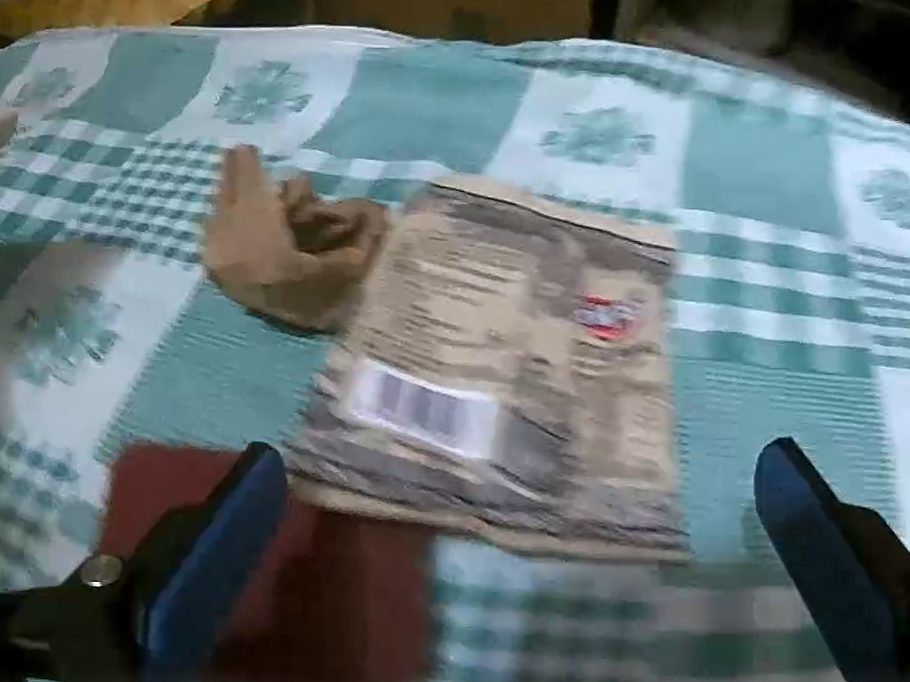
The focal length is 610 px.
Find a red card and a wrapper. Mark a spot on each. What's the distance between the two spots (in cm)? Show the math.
Red card: at (338, 601), depth ≈ 11.7 cm
Wrapper: at (516, 353), depth ≈ 15.6 cm
Difference across the image ≈ 6.5 cm
Depth difference = 15.6 - 11.7 = 3.9 cm
Total distance = √(difference across the image² + depth difference²) = √(6.5² + 3.9²) = 7.6 cm
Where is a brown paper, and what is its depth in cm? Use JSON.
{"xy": [288, 254], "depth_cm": 15.5}
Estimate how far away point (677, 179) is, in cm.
25.2
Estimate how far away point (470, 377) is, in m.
0.15
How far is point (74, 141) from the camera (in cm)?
23.4
